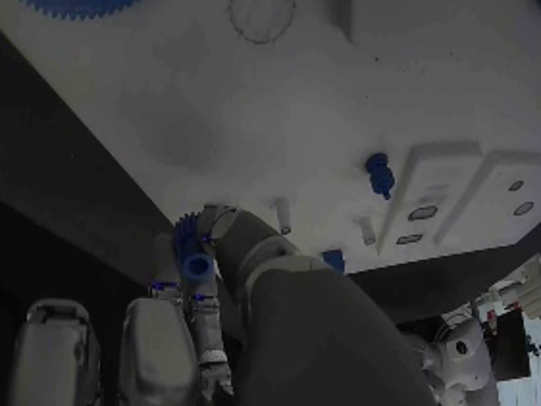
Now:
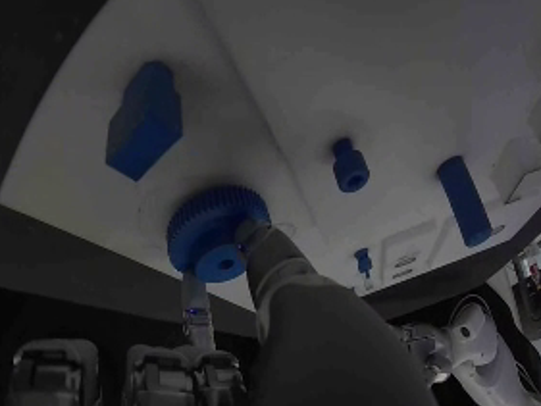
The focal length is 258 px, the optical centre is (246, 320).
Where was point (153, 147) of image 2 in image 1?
moved
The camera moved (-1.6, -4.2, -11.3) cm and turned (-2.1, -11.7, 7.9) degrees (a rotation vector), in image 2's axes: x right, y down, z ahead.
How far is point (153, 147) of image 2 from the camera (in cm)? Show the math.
Same point in image 1: it moved, so can't triangulate
Estimated depth ≈ 6.2 cm
